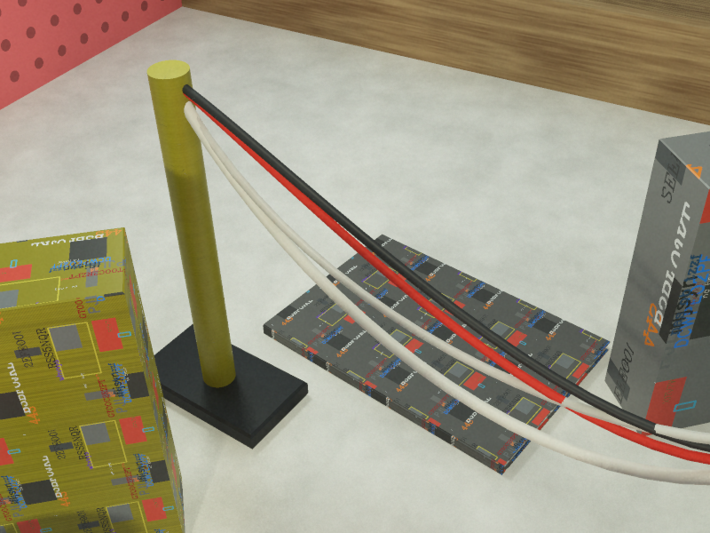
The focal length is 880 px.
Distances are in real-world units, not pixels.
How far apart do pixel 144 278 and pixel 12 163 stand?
0.884 ft

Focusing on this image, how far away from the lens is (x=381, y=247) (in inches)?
19.30

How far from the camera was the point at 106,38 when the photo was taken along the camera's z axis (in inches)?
45.82

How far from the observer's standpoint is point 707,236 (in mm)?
528

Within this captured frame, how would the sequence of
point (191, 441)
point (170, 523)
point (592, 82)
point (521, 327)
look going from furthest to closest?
point (592, 82) → point (521, 327) → point (191, 441) → point (170, 523)

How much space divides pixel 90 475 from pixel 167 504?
0.180 ft

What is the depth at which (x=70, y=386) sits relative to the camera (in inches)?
18.50

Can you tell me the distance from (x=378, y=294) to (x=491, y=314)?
9.7 cm

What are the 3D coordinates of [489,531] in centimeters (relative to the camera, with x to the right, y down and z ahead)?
(8.9, 17.5, 58.1)

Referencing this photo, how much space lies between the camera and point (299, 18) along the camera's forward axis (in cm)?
118.5

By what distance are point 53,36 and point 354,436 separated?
0.704 m

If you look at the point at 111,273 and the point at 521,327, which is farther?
the point at 521,327

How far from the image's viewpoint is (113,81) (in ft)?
3.603

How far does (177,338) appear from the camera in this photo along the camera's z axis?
710 millimetres

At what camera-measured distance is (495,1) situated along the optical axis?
1.029m

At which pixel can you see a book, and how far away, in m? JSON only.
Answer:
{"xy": [408, 390], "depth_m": 0.668}

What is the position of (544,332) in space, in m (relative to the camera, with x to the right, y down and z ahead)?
(0.154, 0.054, 0.714)

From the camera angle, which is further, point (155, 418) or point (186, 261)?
point (186, 261)
